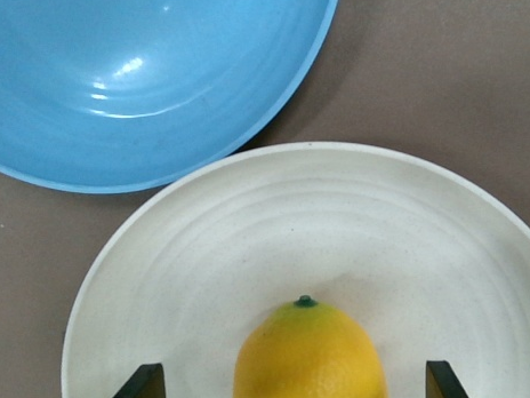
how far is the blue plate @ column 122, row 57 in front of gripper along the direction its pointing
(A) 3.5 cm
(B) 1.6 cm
(A)
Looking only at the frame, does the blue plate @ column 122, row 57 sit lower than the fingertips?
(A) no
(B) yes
(A)
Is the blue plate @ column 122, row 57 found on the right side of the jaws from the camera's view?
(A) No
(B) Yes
(A)
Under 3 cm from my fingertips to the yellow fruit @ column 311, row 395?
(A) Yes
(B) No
(A)
